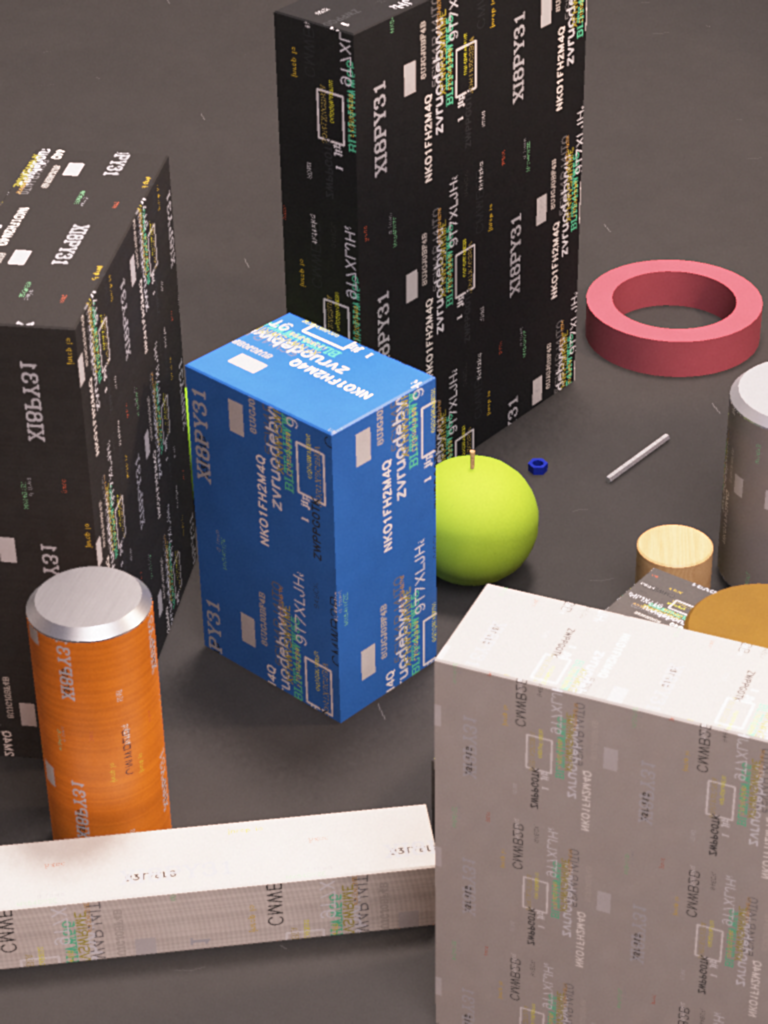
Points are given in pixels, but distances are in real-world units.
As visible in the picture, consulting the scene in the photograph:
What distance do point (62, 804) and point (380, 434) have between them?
218 mm

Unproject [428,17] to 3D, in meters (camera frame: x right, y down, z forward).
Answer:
(0.022, -0.246, 1.163)

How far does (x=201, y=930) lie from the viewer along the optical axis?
0.99m

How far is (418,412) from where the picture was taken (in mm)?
1079

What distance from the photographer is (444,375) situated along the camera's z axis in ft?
4.21

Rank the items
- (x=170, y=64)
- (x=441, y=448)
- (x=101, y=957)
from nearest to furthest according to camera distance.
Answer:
(x=101, y=957)
(x=441, y=448)
(x=170, y=64)

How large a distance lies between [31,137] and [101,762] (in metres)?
0.82

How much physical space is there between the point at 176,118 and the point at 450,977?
947 mm

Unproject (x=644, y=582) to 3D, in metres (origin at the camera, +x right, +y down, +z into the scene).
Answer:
(0.127, 0.034, 1.139)

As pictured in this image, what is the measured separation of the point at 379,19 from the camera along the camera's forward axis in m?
1.14

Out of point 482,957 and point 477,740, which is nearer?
point 477,740

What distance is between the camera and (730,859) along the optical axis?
849 millimetres

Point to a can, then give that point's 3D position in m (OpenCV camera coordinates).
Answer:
(99, 703), at (-0.119, 0.080, 0.983)

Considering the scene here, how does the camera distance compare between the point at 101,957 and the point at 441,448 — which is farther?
the point at 441,448

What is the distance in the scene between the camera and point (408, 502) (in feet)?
3.61

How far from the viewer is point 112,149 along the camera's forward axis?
1.69 m

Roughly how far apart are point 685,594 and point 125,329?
0.30 meters

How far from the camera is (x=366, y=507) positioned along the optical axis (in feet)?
3.53
